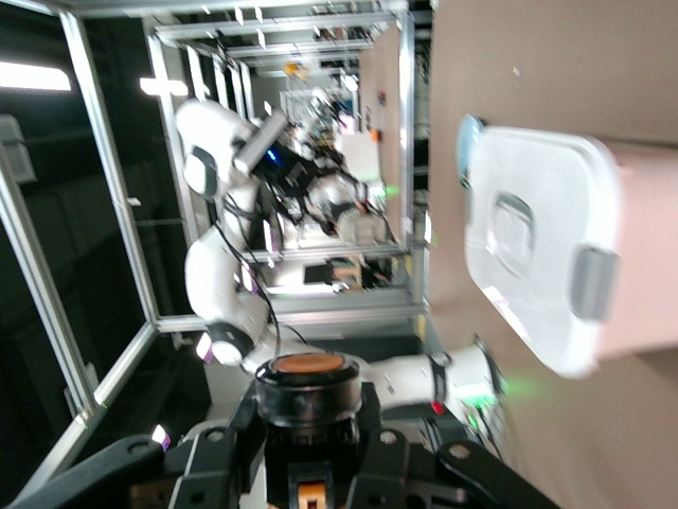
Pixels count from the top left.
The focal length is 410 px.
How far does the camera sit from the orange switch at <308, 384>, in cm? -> 12.2 cm.
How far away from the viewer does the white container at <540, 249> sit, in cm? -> 40.6 cm.
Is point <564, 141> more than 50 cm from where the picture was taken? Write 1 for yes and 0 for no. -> 0
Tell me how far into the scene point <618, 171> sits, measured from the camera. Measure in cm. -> 30.6 cm.
